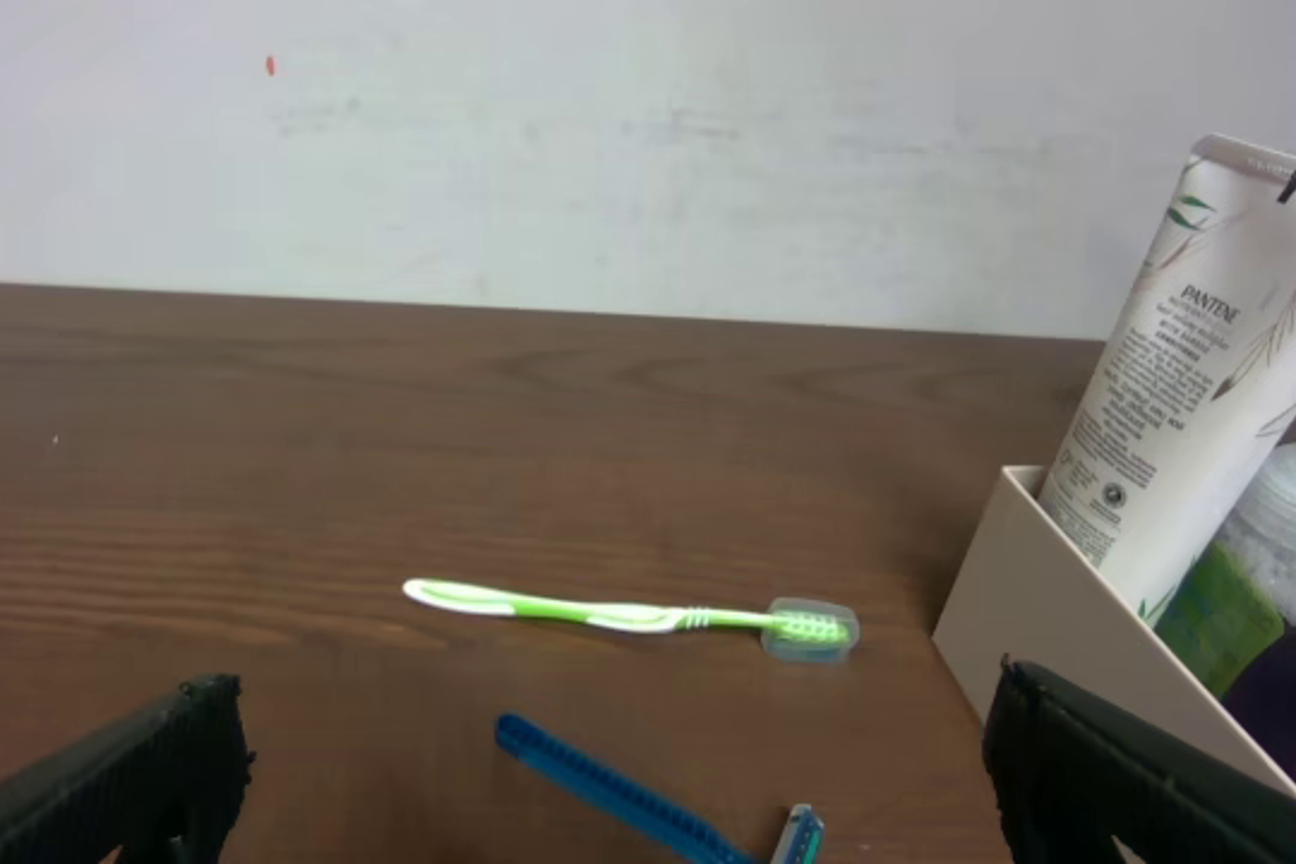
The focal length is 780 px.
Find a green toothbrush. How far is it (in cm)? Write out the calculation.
Pixel: (812, 632)
Endpoints: (405, 593), (857, 634)
Span in pixels = sqrt((857 - 405)^2 + (634 - 593)^2) = 454 px
Real span ≈ 19.2 cm
Distance from the camera = focal length * real span / span in pixels = 780 * 19.2 / 454 = 33.0 cm
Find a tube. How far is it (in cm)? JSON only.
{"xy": [1244, 313], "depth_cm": 21.4}
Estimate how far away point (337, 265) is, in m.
0.593
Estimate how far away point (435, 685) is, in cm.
30.3
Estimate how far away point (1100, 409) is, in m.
0.255
